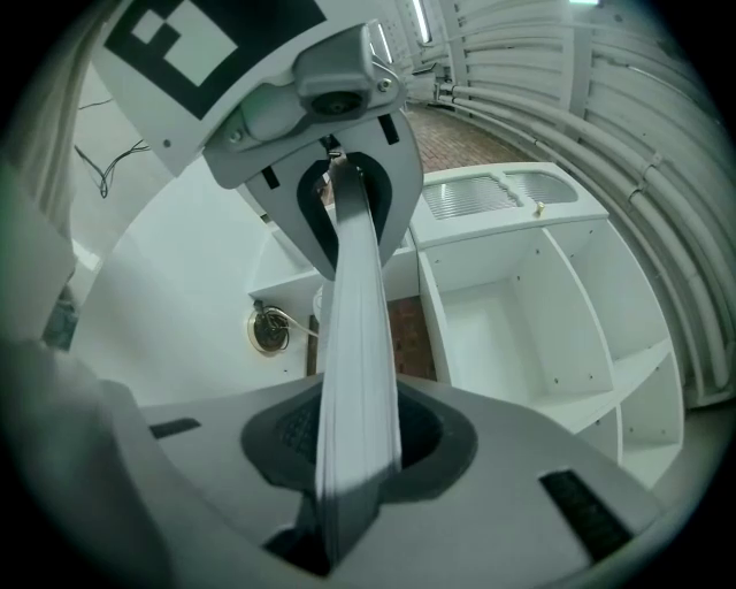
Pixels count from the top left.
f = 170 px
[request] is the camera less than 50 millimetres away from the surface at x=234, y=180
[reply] no
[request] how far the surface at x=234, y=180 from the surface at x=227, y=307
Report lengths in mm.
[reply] 460 millimetres
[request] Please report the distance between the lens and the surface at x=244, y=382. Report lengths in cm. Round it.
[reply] 39 centimetres
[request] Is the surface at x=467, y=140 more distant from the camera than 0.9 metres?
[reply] yes
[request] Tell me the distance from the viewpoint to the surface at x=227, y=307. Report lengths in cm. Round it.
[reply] 40 centimetres
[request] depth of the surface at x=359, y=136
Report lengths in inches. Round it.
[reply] 3 inches
